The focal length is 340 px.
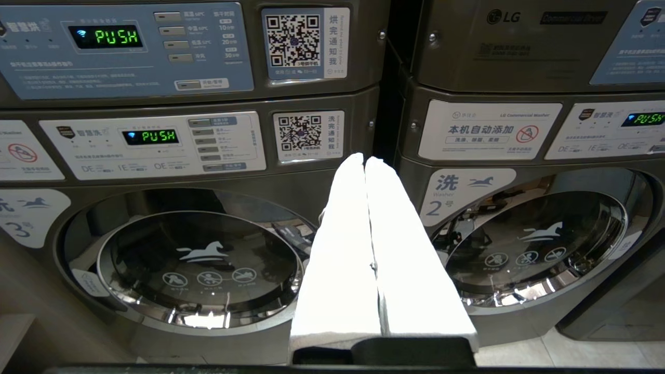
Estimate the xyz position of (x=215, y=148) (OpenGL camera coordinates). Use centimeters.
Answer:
(-16.9, 6.1, -49.2)

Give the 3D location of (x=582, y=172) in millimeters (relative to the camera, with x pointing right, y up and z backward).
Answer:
(448, 34, -612)

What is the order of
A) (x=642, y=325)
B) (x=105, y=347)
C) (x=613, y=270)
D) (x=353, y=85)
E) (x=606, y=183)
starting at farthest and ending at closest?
(x=642, y=325)
(x=105, y=347)
(x=613, y=270)
(x=606, y=183)
(x=353, y=85)

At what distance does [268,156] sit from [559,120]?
0.440 m

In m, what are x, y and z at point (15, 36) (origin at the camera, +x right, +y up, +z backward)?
(-0.343, 0.168, -0.367)

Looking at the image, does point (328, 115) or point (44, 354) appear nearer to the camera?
point (328, 115)

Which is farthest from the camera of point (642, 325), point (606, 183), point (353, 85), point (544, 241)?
point (642, 325)

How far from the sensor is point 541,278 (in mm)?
909

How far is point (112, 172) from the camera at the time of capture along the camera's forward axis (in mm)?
507

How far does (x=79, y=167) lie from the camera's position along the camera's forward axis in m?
0.499

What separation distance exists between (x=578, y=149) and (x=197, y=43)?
1.933ft

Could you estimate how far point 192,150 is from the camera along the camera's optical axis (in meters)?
0.490

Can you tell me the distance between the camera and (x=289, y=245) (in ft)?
2.271

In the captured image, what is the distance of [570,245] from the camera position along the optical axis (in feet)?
2.634

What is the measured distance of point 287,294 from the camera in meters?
0.829

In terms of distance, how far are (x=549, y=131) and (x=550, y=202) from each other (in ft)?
0.716

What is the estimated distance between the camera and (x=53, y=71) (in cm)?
39.6

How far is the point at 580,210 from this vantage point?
2.329ft

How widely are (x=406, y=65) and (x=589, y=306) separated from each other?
1.078 meters

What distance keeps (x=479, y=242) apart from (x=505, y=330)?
1.791ft

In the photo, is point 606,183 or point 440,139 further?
point 606,183

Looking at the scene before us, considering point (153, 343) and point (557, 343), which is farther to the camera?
point (557, 343)

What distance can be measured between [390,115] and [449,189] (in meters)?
0.170
